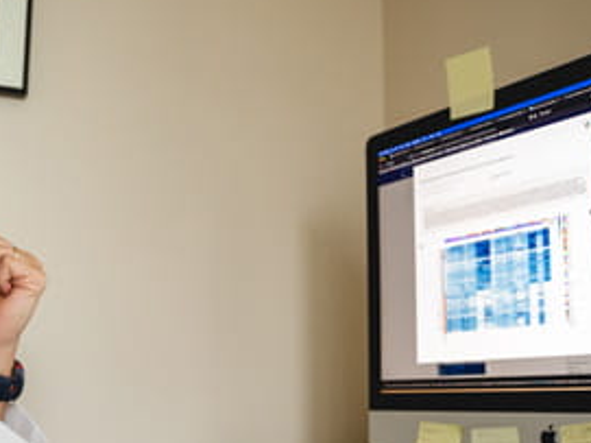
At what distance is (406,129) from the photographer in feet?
4.57

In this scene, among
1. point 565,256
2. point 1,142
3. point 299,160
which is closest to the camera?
point 565,256

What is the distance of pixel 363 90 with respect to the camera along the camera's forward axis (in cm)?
188

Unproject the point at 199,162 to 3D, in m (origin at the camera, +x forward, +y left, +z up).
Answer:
(1.68, 0.18, 0.11)

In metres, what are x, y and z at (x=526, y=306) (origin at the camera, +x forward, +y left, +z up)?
(1.16, -0.28, -0.11)

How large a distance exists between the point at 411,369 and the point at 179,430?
1.50 feet

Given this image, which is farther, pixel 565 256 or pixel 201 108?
pixel 201 108

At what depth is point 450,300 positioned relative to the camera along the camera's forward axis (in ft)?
4.21

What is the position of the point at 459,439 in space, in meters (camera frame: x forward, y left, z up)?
(1.24, -0.22, -0.30)

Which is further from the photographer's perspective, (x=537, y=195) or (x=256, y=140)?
(x=256, y=140)

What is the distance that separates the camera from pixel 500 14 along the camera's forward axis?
163 centimetres

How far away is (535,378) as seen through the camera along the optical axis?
3.75 feet

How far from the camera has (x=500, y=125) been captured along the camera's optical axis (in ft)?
4.08

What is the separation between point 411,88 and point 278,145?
285 mm

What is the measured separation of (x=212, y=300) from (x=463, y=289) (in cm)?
53

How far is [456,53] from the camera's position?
171cm

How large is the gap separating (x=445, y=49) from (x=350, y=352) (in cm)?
59

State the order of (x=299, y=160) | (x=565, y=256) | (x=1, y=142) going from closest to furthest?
(x=565, y=256) < (x=1, y=142) < (x=299, y=160)

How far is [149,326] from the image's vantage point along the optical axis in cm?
157

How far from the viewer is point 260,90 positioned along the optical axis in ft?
5.80

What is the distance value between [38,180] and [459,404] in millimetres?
788

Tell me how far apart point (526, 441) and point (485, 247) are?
0.26 metres
